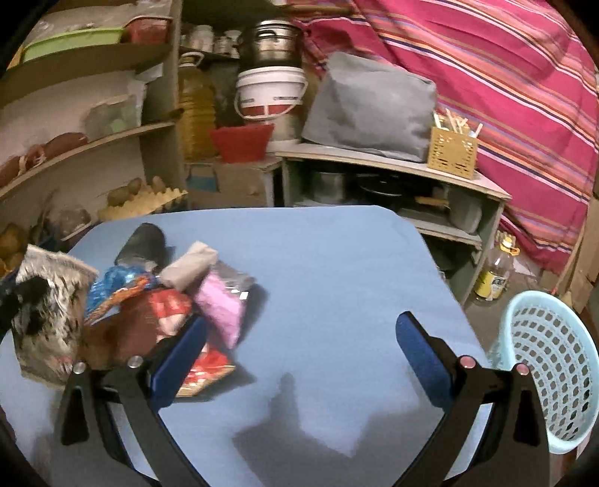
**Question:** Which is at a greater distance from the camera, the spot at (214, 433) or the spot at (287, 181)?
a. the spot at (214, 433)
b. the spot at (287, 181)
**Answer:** b

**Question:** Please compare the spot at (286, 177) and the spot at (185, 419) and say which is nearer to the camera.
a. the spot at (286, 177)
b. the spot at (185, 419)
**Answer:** b

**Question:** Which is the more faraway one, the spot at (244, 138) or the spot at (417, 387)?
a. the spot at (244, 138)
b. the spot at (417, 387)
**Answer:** a

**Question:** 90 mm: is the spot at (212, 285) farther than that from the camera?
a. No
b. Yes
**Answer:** b

